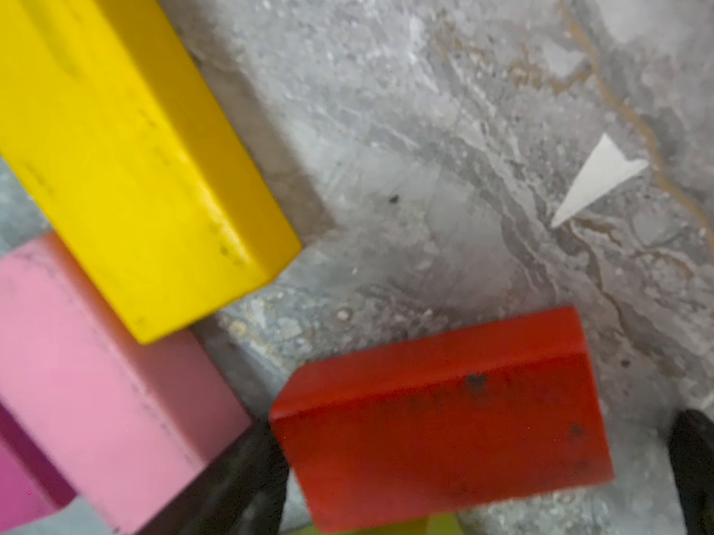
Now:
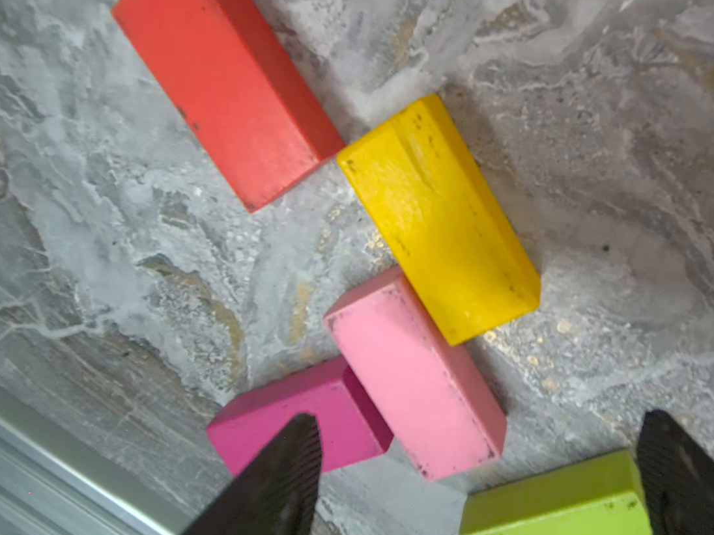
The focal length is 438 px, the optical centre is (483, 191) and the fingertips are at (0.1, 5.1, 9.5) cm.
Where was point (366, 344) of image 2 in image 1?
[1, 343]
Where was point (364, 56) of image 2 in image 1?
out of view
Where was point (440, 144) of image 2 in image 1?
out of view
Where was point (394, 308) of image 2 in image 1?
[37, 282]
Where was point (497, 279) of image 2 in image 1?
[199, 234]
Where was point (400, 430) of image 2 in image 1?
[78, 476]
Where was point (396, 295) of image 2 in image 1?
[38, 261]
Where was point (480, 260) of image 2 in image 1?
[170, 202]
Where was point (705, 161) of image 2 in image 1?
[525, 73]
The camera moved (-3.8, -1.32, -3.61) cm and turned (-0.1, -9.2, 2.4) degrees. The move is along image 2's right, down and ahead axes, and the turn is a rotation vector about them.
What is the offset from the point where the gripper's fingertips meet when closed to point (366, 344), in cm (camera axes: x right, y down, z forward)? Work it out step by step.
Match in image 1: (1, 343)
Lens distortion: small
Corrected for the turn = (1, 343) rotated by (0.1, 9.2, -2.4) degrees = (140, 337)
Disparity in x = 140 - 366 = -226 px
Pixels from centre = 140 - 483 = -343 px
Depth = (focal length * move right - pixels from centre * move ahead) / disparity = (438 * (-3.8) - (-343) * (-3.61)) / (-226) = (-1664.4 - 1238.23) / (-226) = -2902.63 / (-226) = 12.8 cm
Right of the camera: about -3.4 cm
Down from the camera: about 4.2 cm
From the fingertips = (right, down, depth) - fingertips = (-3.4, 4.2, 12.8) - (0.1, 5.1, 9.5) = (-3.5, -0.9, 3.3) cm
Between the fingers? no
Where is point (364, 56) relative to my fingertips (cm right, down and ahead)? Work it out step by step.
Match in image 1: out of view, so can't triangulate
Depth: about 12.0 cm
Right of the camera: about -3.3 cm
Down from the camera: about -3.4 cm
From the fingertips = (right, down, depth) - fingertips = (-3.3, -3.4, 12.0) - (0.1, 5.1, 9.5) = (-3.4, -8.5, 2.5) cm
Between the fingers? no
